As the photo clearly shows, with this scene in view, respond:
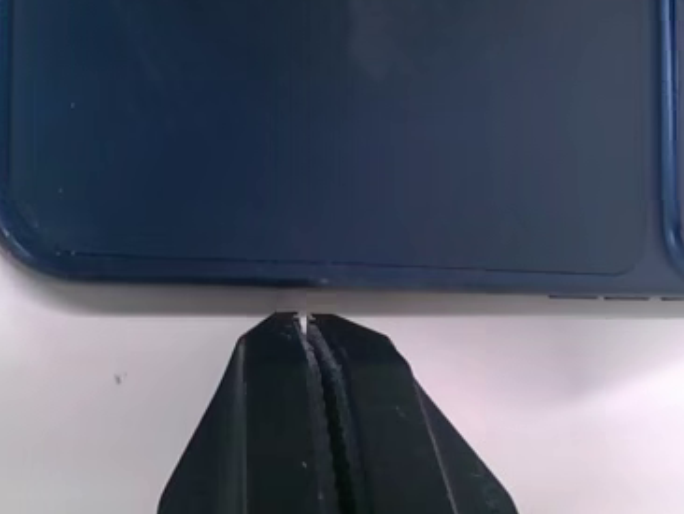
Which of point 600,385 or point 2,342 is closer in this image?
point 2,342

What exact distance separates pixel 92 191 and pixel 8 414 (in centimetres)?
3.4

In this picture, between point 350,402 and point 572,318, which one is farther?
point 572,318

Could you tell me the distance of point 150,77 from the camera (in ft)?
0.34

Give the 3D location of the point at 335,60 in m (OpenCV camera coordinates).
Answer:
(-0.001, -0.032, 0.123)

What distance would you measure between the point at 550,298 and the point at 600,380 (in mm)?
22

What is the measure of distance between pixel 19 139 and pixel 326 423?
5.8cm

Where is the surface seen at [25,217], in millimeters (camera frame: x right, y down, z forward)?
(-42, -5, 95)

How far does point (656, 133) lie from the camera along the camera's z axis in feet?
0.57

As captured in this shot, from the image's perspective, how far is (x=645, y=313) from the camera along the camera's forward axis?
0.17 meters

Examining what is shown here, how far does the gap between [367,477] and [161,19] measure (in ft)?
0.25

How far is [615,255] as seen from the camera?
0.526ft

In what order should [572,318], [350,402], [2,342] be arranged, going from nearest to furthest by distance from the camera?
1. [350,402]
2. [2,342]
3. [572,318]

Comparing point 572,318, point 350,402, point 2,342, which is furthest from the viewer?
point 572,318

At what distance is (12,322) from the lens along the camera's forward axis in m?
0.10

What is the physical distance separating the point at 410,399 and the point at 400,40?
7.8 cm

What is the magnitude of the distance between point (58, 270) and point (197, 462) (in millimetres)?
43

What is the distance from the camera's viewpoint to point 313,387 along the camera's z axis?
0.07m

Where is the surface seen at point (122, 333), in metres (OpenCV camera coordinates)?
(-0.033, 0.011, 0.107)

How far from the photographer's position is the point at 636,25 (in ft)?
0.57

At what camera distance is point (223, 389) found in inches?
2.97

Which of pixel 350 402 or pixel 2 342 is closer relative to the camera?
pixel 350 402

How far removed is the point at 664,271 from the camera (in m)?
0.17
